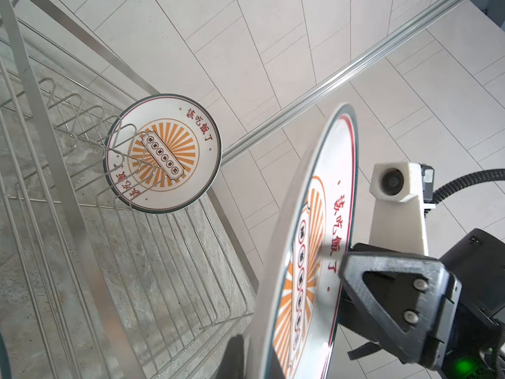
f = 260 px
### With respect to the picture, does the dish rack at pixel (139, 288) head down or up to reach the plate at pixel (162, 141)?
Up.

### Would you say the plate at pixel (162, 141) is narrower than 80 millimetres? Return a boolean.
False

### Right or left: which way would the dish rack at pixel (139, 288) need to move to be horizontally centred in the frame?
Right.

